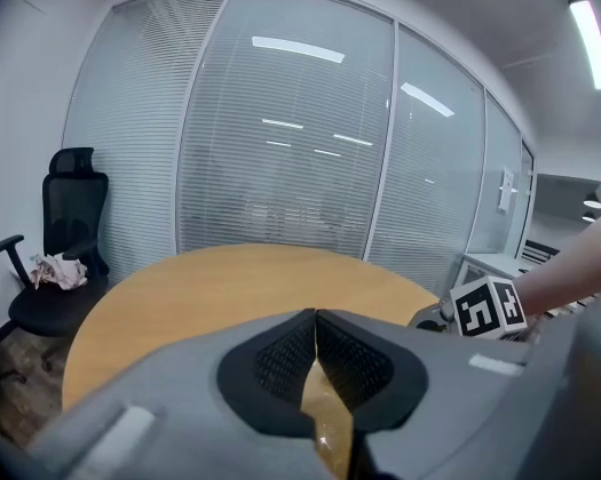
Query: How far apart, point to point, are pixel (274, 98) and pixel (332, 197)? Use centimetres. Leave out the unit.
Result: 60.9
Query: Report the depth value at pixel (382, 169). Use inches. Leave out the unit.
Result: 34.8
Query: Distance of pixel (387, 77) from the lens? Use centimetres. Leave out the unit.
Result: 71.0
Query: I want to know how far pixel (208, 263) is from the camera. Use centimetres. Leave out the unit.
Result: 58.1
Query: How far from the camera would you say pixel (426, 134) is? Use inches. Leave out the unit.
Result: 33.4
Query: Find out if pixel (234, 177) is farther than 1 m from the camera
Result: no
